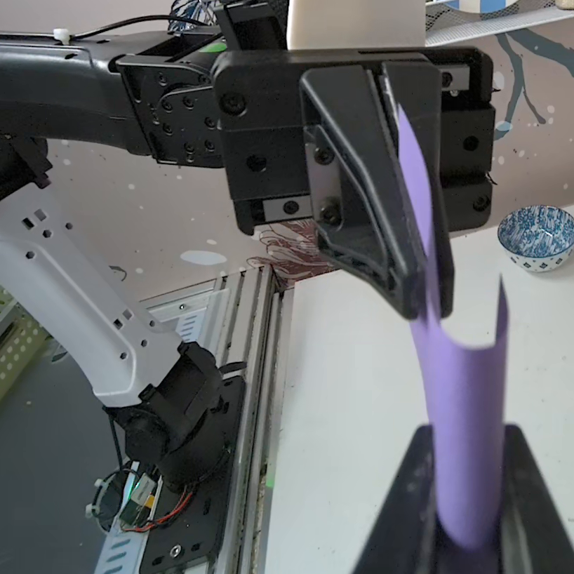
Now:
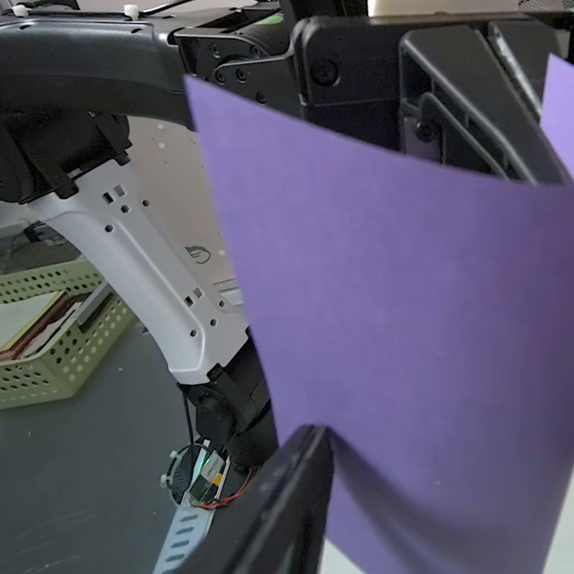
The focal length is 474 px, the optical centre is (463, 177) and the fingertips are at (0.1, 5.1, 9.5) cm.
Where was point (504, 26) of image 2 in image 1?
[393, 67]
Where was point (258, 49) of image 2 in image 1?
[206, 78]
